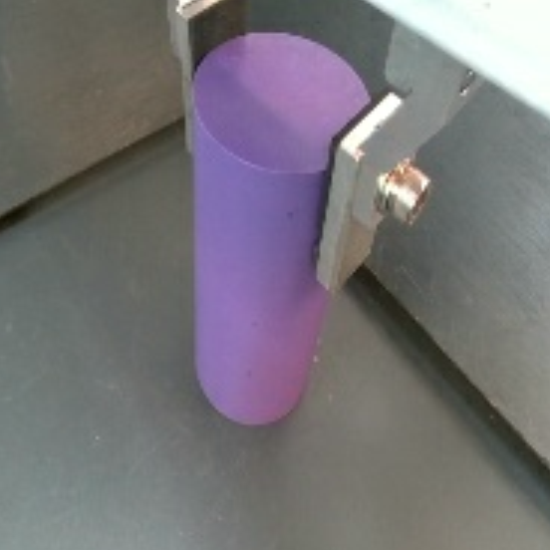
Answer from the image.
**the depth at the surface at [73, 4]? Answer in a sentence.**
The surface at [73, 4] sits 22.9 cm from the camera.

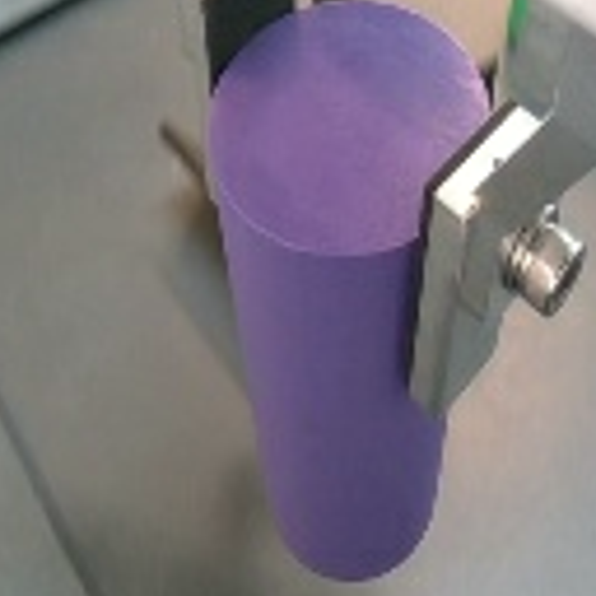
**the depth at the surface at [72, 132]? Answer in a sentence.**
The surface at [72, 132] sits 43.2 cm from the camera.

